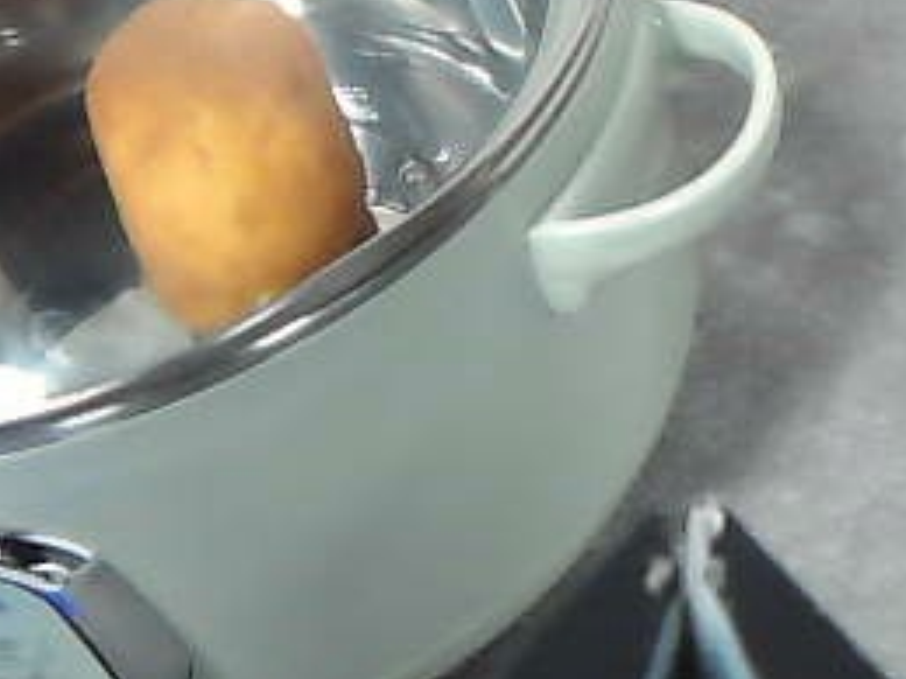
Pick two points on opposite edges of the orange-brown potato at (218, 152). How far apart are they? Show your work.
Actual size ≈ 5.2 cm
Opposite edges: (113, 192), (336, 109)
Size in the image = √((336 − 113)² + (192 − 109)²) = 238 px
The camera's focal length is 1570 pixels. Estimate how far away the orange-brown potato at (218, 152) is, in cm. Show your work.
Distance from the camera = focal length × actual size ÷ size in the image = 1570 × 5.2 ÷ 238 = 34.3 cm
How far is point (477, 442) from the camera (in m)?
0.310
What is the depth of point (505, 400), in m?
0.309
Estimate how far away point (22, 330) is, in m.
0.416
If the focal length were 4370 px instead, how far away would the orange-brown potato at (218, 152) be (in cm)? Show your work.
Distance from the camera = focal length × actual size ÷ size in the image = 4370 × 5.2 ÷ 238 = 95.5 cm
